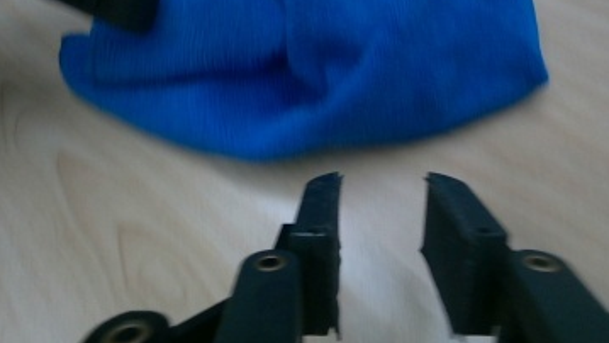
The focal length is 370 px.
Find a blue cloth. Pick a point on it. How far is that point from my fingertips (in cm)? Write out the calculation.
Where the fingertips would meet: at (381, 201), depth ≈ 11.2 cm
Blue cloth: at (284, 65), depth ≈ 19.0 cm
Ahead = object depth - fingertip depth = 19.0 - 11.2 = 7.8 cm
Right of the fingertips ≈ -4.4 cm
Down from the fingertips ≈ -6.5 cm
Distance = √(ahead² + right² + down²) = √(7.8² + (-4.4)² + (-6.5)²) = 11.1 cm
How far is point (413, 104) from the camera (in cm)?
17.1
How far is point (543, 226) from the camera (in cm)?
14.0
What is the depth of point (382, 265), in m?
0.136
